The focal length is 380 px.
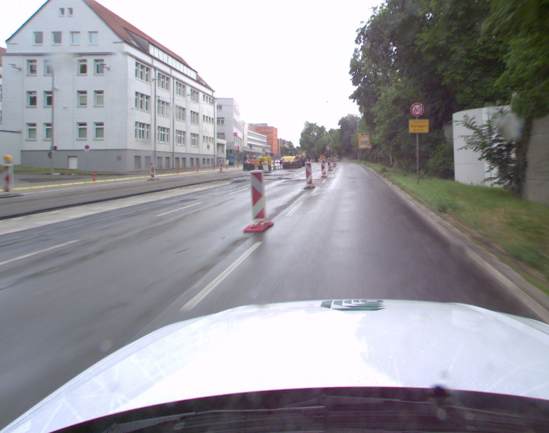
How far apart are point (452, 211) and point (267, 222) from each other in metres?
4.18

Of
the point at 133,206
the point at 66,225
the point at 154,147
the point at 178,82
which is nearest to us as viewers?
the point at 66,225

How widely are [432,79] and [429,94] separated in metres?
2.48

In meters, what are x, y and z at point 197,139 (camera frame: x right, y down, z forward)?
(-12.93, -13.73, 70.02)

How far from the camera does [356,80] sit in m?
63.3

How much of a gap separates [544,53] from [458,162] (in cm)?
1277

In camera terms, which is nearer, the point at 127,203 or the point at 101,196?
the point at 127,203

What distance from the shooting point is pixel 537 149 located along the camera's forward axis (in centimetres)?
1117

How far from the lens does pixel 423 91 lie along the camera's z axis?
2593 centimetres

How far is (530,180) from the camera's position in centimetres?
1174

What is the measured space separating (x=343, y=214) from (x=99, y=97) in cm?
4686

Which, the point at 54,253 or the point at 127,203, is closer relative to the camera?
the point at 54,253

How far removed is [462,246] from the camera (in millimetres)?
5770

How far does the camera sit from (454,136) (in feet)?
69.8

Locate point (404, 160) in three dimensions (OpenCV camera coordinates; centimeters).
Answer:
(1059, -444, 2954)

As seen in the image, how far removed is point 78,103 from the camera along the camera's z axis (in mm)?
49060

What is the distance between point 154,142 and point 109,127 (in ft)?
23.2

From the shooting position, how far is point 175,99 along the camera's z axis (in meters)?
60.4

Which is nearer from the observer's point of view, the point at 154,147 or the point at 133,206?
the point at 133,206

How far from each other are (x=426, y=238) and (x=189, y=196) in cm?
1172

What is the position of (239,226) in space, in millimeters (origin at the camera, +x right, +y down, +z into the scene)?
(-664, 168, 8823)

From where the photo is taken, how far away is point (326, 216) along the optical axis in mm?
9876

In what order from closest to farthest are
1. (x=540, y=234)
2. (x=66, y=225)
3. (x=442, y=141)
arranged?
1. (x=540, y=234)
2. (x=66, y=225)
3. (x=442, y=141)
